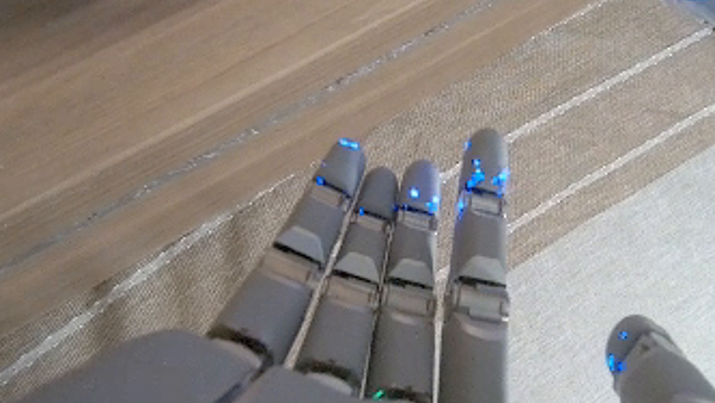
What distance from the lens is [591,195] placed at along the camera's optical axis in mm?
712

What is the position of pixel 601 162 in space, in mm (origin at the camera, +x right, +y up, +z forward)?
(381, 58, 716)

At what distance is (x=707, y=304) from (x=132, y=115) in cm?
85.7

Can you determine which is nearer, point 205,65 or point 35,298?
point 205,65

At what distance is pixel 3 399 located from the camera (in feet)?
2.050

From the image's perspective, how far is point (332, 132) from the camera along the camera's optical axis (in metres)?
0.544

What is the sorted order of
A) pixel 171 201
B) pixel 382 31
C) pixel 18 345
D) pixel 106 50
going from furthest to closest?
1. pixel 18 345
2. pixel 171 201
3. pixel 382 31
4. pixel 106 50

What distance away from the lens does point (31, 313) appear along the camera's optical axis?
1.930 feet

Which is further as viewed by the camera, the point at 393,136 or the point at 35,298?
the point at 393,136

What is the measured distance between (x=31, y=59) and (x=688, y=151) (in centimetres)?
84.3

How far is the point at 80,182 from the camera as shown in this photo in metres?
0.313

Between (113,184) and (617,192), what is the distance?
67.2cm

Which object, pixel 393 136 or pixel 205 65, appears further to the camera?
pixel 393 136

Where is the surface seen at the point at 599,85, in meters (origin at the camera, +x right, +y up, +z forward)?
(0.373, 0.166, 0.724)

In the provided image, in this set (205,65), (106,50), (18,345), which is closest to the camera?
(106,50)

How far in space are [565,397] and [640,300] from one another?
19.5 centimetres

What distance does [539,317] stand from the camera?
69.2 cm

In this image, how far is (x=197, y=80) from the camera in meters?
0.269

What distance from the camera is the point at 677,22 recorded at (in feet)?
2.439

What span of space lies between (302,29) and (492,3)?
21.2 cm

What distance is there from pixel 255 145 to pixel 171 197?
0.082 m

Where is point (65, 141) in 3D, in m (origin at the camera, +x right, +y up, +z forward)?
(-0.130, 0.022, 0.256)

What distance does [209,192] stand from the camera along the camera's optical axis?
0.504m
